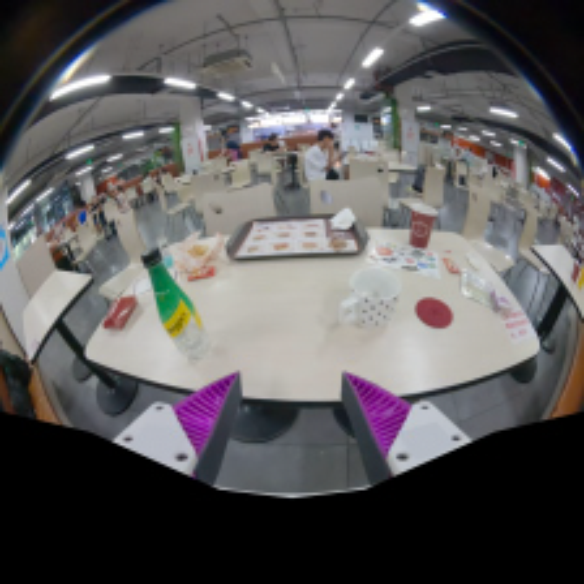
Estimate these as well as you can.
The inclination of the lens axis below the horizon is 40 degrees.
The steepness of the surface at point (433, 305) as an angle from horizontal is 0 degrees.
